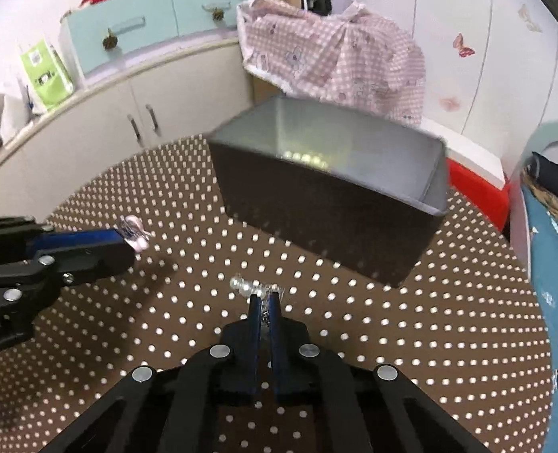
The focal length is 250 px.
How much farther from the viewer is the spot at (161, 324) than the spot at (295, 400)?
(A) 7 cm
(B) 3 cm
(A)
How far does the spot at (144, 380) lie from the point of view of this shot?
(A) 26 cm
(B) 3 cm
(C) 12 cm
(D) 6 cm
(D)
The spot at (106, 87) nearer to the lens than the spot at (410, 170)?
(A) Yes
(B) No
(B)
